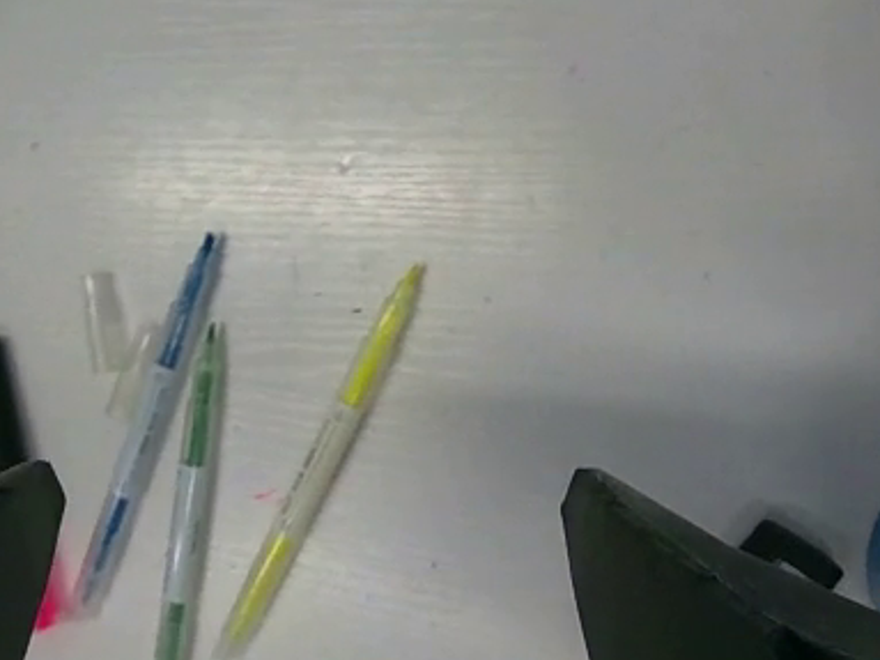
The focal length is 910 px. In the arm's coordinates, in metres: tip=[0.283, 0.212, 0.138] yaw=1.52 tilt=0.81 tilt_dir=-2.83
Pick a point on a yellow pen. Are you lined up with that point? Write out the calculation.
Yellow pen: at (375, 357)
Where the gripper would land if it went straight down: (471, 392)
Error right in the picture ~ -0.027 m
Error up in the picture ~ 0.009 m
Picture right, in the arm's axes = (cos(yaw), sin(yaw)) = (cos(1.52), sin(1.52)) = (0.051, 0.999)
Picture up, in the arm's axes = (-sin(yaw), cos(yaw)) = (-0.999, 0.051)
Move = error right * picture right + error up * picture up = -0.027 * (0.051, 0.999) + 0.009 * (-0.999, 0.051) = (-0.010, -0.027) m
Target = tip + move = (0.283, 0.212) + (-0.010, -0.027) = (0.273, 0.185) m
Length of the move = sqrt((-0.010)**2 + (-0.027)**2) = 0.029 m
Lined up (within 0.02 m)? 0.029 >= 0.02, so no
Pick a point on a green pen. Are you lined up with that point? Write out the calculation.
Green pen: at (201, 421)
Where the gripper would land if it went straight down: (471, 392)
Error right in the picture ~ -0.087 m
Error up in the picture ~ -0.014 m
Picture right, in the arm's axes = (cos(yaw), sin(yaw)) = (cos(1.52), sin(1.52)) = (0.051, 0.999)
Picture up, in the arm's axes = (-sin(yaw), cos(yaw)) = (-0.999, 0.051)
Move = error right * picture right + error up * picture up = -0.087 * (0.051, 0.999) + (-0.014) * (-0.999, 0.051) = (0.010, -0.088) m
Target = tip + move = (0.283, 0.212) + (0.010, -0.088) = (0.293, 0.124) m
Length of the move = sqrt(0.010**2 + (-0.088)**2) = 0.089 m
Lined up (within 0.02 m)? 0.089 >= 0.02, so no
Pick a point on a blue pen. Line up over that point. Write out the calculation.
Blue pen: at (187, 313)
Where the gripper would land if it went straight down: (471, 392)
Error right in the picture ~ -0.091 m
Error up in the picture ~ 0.020 m
Picture right, in the arm's axes = (cos(yaw), sin(yaw)) = (cos(1.52), sin(1.52)) = (0.051, 0.999)
Picture up, in the arm's axes = (-sin(yaw), cos(yaw)) = (-0.999, 0.051)
Move = error right * picture right + error up * picture up = -0.091 * (0.051, 0.999) + 0.020 * (-0.999, 0.051) = (-0.025, -0.090) m
Target = tip + move = (0.283, 0.212) + (-0.025, -0.090) = (0.258, 0.122) m
Length of the move = sqrt((-0.025)**2 + (-0.090)**2) = 0.093 m
Lined up before moving (within 0.02 m)? 0.093 >= 0.02, so no
